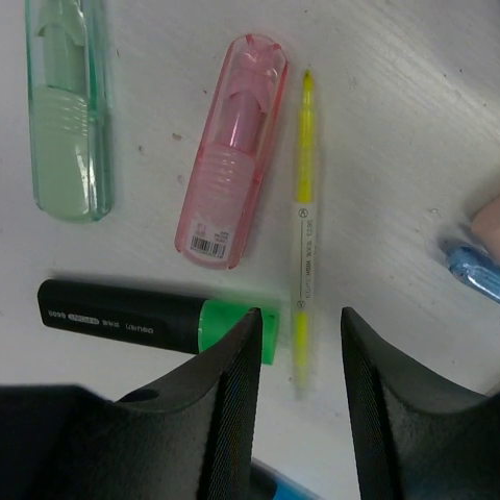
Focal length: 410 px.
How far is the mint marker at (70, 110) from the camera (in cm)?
13.3
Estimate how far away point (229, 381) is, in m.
0.084
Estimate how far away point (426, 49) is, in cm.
13.4
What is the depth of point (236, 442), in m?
0.088
